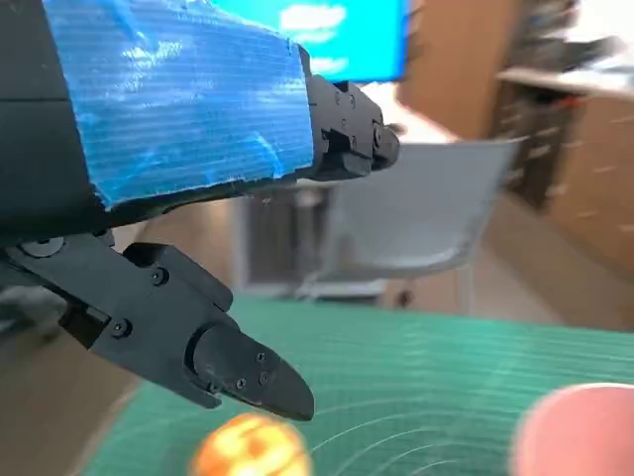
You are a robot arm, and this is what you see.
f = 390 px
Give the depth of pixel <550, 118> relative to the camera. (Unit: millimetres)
Its depth is about 2276 millimetres.
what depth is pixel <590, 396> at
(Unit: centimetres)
About 26 centimetres.
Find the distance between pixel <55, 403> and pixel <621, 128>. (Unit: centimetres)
approx 252 centimetres
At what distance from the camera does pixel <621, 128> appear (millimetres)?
Estimated at 1814 millimetres.
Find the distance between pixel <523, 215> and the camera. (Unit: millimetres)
Roughly 2353 millimetres from the viewpoint.
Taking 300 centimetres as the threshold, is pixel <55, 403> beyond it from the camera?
no
